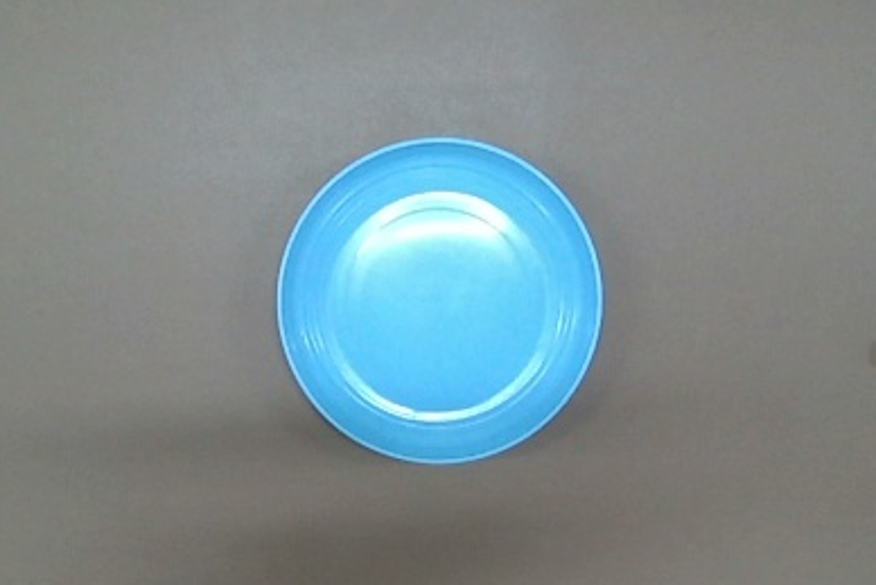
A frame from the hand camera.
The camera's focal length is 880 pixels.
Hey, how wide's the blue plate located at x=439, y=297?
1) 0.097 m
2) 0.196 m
2)

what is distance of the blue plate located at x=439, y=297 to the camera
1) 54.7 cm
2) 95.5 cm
1)

